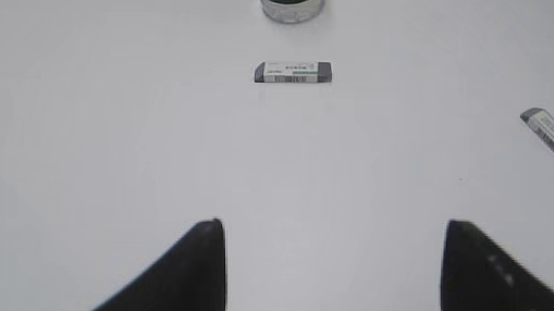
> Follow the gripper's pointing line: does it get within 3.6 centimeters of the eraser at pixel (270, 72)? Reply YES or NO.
NO.
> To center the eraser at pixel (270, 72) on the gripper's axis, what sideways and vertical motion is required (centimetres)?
4.6 centimeters to the left; 5.0 centimeters down.
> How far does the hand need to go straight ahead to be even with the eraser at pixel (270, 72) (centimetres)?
33.1 centimeters.
